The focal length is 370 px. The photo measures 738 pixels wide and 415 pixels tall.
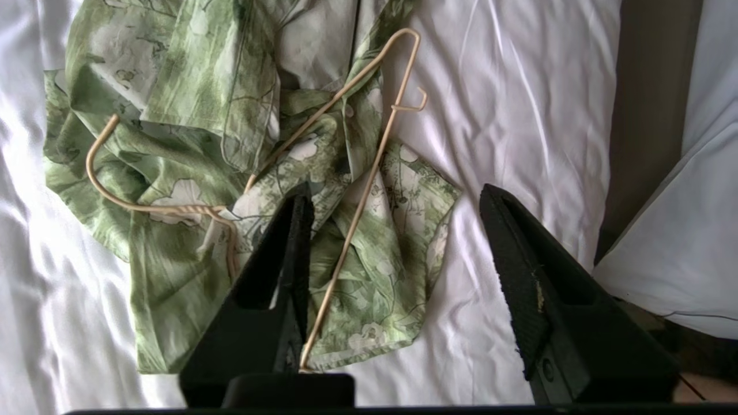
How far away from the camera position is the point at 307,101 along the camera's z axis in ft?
0.98

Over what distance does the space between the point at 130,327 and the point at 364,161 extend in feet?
0.84

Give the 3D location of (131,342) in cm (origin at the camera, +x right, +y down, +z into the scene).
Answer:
(-21.7, 11.8, 33.3)

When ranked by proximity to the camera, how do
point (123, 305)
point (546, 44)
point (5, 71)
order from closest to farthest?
point (5, 71)
point (123, 305)
point (546, 44)

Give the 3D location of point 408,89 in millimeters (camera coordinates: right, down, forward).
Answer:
(37, -118, 360)

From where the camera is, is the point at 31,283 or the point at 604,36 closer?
the point at 31,283

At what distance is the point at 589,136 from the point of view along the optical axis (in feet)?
1.46

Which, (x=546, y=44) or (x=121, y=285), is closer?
(x=121, y=285)

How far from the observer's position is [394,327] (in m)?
0.40

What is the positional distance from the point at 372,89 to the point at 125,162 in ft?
0.70

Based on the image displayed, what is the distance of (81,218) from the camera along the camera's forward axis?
11.71 inches

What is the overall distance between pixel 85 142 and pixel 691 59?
1.18m

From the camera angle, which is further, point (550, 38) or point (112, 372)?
point (550, 38)

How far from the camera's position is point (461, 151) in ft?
1.28

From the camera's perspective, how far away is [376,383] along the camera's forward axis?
0.42 metres

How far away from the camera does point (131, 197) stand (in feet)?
0.96

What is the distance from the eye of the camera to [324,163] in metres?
0.31

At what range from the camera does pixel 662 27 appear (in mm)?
959

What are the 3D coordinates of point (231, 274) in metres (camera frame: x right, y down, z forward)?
(-0.122, 0.055, 0.324)

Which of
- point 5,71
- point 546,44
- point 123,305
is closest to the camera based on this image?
point 5,71

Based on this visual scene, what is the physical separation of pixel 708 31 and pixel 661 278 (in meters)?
0.57

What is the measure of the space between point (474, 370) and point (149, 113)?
438mm

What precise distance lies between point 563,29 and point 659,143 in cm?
74.5
